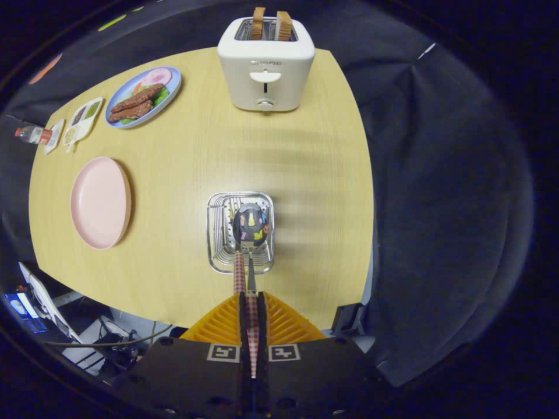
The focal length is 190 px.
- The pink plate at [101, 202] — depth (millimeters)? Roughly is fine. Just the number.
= 261
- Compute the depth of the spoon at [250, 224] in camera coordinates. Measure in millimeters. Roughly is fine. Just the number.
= 190
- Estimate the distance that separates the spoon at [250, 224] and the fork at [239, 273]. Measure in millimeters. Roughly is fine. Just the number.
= 59
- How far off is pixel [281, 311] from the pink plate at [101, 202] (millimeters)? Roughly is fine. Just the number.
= 421
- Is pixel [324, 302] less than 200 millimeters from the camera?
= no
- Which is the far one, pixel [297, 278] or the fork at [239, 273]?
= pixel [297, 278]
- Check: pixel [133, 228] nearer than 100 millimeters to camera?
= no
